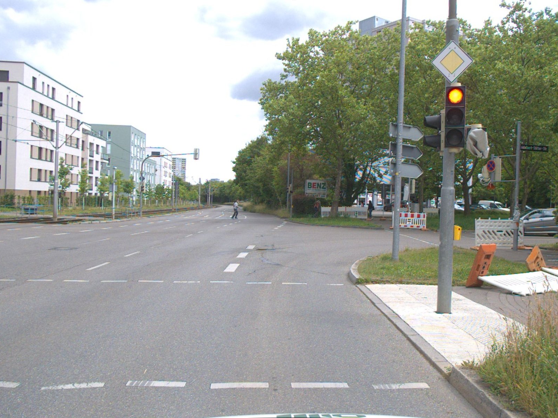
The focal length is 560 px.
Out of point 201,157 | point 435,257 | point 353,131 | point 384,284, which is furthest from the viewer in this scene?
point 201,157

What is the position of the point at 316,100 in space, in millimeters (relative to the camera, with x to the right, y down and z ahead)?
(2810, -7686, 41583)

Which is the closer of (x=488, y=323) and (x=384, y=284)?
(x=488, y=323)

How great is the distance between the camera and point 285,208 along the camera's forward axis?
60.5 metres

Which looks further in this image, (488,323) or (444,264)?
(444,264)

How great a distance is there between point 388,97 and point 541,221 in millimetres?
14478

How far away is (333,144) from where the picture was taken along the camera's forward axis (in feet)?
148

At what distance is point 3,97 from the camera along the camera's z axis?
7064 centimetres

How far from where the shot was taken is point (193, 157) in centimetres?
5325

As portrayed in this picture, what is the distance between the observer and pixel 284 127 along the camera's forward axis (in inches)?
1665

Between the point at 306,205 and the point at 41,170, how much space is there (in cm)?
4425

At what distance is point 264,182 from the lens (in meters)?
72.7

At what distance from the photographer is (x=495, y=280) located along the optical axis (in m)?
10.4

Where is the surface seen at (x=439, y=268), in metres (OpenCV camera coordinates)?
(3.65, 1.28, 12.76)

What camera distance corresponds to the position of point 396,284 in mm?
10775

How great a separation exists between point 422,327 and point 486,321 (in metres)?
1.03

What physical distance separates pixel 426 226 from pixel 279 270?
24663 millimetres

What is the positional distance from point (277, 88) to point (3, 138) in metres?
43.5

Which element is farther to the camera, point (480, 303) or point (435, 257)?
point (435, 257)

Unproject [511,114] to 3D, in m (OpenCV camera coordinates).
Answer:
(14.51, -5.60, 34.71)

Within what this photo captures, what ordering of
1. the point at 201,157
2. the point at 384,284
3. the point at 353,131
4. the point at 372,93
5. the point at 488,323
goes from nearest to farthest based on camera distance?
1. the point at 488,323
2. the point at 384,284
3. the point at 353,131
4. the point at 372,93
5. the point at 201,157

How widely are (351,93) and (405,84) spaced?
34.0 metres

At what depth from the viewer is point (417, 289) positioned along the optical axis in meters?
10.1
